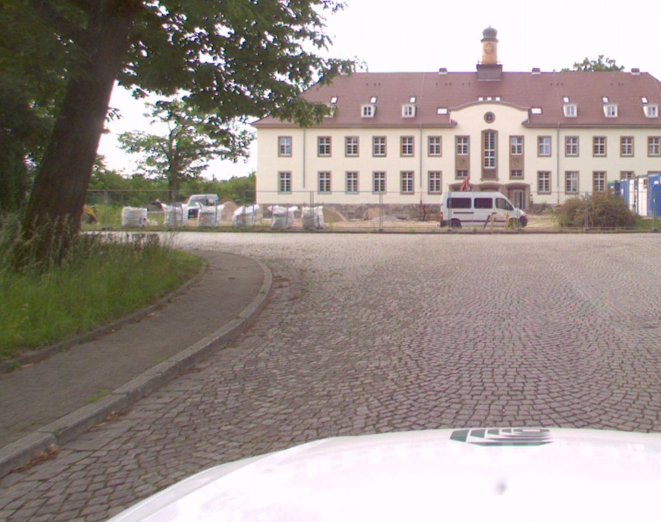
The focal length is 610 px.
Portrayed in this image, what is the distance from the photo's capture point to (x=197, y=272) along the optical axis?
1275 cm

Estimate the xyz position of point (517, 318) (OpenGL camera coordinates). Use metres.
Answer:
(2.37, -0.74, -7.47)

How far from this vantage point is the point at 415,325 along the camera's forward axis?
747 cm

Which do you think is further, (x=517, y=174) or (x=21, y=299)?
(x=517, y=174)

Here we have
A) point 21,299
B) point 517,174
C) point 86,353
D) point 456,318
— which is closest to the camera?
point 86,353

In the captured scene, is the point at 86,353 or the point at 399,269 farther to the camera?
the point at 399,269

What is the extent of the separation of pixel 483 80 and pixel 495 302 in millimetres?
64530

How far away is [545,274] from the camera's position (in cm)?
1145

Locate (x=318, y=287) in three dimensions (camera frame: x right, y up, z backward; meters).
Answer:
(-0.09, -0.46, -11.74)

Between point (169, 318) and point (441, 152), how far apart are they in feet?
190

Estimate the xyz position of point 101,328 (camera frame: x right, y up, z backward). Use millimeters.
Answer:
(-2432, -711, -7966)

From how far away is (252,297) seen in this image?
397 inches

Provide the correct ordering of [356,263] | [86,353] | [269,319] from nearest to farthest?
[86,353], [269,319], [356,263]

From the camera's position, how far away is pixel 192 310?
9.25 m

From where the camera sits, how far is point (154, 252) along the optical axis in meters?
12.4

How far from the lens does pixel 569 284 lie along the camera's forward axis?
10029 mm

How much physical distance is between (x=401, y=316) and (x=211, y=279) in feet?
17.5

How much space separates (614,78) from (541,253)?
5814cm

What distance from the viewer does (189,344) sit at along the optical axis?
7.08 meters

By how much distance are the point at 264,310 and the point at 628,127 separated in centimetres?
5985

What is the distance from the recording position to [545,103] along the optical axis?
204 feet

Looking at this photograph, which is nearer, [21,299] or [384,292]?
[21,299]

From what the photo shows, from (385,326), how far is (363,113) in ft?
200
